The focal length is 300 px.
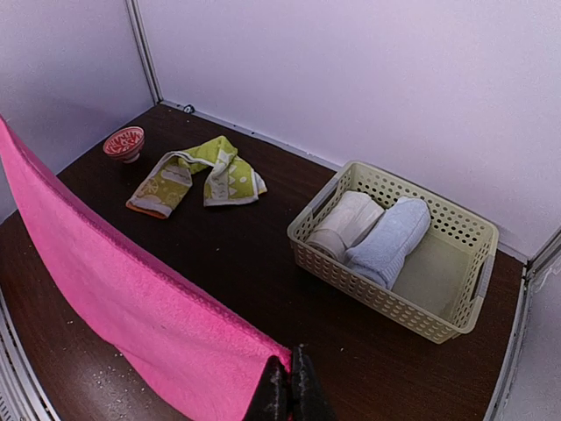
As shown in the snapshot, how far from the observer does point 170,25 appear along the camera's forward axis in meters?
0.68

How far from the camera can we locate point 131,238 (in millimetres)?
528

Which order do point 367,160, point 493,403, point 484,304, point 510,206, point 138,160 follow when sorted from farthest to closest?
point 138,160
point 367,160
point 510,206
point 484,304
point 493,403

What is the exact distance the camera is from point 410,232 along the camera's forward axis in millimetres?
431

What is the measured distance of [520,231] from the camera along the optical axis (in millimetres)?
451

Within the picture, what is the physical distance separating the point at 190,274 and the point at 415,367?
14.98 inches

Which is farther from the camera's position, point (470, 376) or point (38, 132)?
point (38, 132)

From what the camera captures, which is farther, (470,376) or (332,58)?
(332,58)

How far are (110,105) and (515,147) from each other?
106.7 centimetres

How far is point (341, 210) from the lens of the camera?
1.548 feet

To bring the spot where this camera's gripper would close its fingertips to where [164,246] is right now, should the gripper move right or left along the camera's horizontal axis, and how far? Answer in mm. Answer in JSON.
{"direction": "left", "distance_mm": 223}

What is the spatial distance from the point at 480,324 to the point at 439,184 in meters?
0.27

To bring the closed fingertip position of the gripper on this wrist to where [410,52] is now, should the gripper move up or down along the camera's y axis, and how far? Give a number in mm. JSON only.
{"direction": "up", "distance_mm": 306}

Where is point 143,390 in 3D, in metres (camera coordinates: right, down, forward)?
(-0.204, 0.263, 0.341)

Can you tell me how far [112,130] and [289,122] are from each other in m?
0.62

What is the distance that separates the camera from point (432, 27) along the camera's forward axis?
35.3cm

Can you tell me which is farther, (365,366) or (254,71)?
(254,71)

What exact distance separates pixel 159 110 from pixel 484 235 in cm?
93.7

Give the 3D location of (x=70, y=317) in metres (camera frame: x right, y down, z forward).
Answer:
(-0.383, 0.195, 0.411)

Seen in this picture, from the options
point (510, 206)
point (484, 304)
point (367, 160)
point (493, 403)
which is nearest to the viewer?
point (493, 403)

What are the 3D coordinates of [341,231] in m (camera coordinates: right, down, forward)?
(0.087, 0.034, 0.451)

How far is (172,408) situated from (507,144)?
649mm

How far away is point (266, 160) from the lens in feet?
2.16

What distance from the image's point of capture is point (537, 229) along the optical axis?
421 mm

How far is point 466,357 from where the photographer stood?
1.147ft

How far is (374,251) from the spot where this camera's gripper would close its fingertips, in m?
0.34

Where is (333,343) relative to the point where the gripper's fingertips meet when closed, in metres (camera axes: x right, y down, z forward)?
(0.067, 0.136, 0.297)
